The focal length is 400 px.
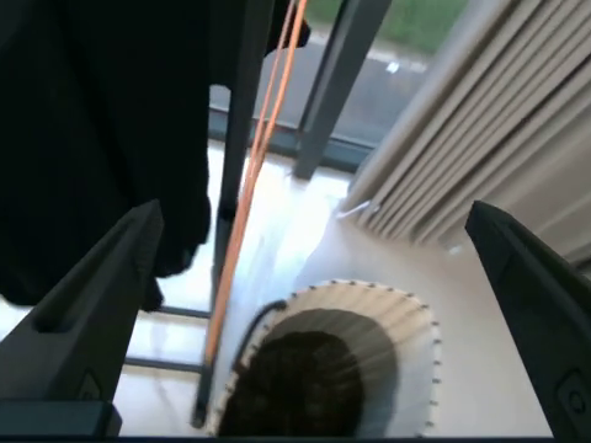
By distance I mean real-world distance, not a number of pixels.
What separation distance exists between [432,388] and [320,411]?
0.472 metres

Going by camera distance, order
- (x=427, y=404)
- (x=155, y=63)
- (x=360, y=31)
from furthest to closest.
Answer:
(x=360, y=31) > (x=427, y=404) > (x=155, y=63)

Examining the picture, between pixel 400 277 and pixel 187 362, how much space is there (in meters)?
0.799

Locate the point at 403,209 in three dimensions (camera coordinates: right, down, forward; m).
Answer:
(0.369, -0.042, 1.377)

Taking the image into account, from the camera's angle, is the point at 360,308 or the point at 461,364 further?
the point at 461,364

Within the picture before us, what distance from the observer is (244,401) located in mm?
1075

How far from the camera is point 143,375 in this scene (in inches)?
41.38

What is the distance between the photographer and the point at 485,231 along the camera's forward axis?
236 millimetres

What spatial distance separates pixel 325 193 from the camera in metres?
1.504

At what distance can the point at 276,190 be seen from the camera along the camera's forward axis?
136.4 centimetres

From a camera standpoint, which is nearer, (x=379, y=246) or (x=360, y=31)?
(x=360, y=31)

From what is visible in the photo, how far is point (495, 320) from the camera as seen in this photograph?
1.483m

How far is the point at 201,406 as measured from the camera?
3.401 feet

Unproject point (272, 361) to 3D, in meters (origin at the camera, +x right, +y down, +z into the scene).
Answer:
(-0.066, 0.402, 1.145)

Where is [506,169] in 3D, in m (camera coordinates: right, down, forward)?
(0.598, -0.149, 1.138)

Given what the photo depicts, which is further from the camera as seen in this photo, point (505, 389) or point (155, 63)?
point (505, 389)

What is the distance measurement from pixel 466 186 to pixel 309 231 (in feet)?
1.748

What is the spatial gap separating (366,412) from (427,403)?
28.4 centimetres

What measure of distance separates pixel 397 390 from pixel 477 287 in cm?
81.6

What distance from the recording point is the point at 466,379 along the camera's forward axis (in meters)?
1.365

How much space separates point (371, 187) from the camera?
1.414m

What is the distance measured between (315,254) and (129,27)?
1.102 meters

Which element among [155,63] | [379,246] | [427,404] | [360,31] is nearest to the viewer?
[155,63]
